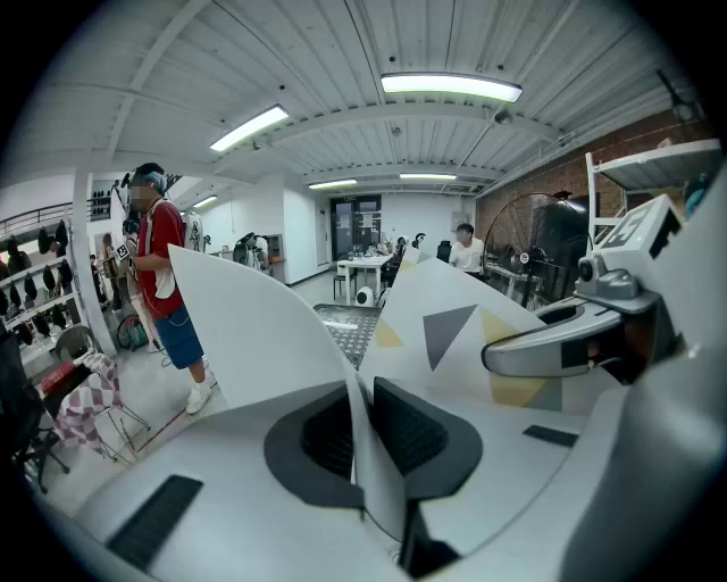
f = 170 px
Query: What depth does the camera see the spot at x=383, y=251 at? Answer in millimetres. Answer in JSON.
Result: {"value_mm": 3727}
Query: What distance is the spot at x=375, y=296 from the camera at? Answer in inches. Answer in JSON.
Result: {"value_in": 97.2}
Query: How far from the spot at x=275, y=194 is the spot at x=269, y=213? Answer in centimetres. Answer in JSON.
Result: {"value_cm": 43.0}
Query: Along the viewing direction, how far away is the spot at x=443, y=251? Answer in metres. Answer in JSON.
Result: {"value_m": 4.506}
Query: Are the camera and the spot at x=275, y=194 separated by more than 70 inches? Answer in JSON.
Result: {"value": true}
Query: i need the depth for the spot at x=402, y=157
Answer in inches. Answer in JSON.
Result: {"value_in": 116.5}
